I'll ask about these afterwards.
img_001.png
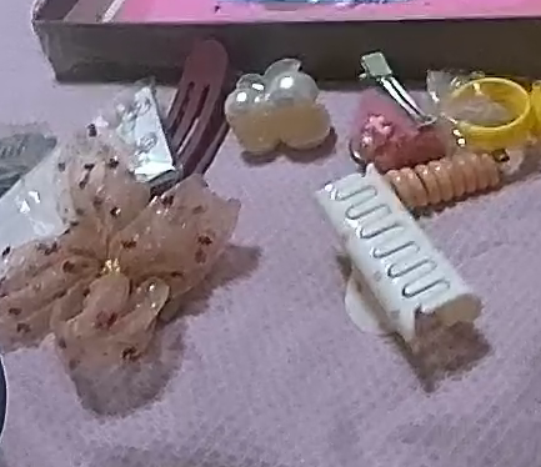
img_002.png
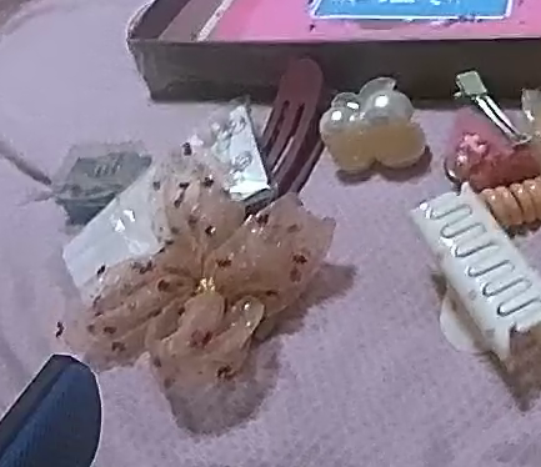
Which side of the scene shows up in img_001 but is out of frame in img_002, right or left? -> right
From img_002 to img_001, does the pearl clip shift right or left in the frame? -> left
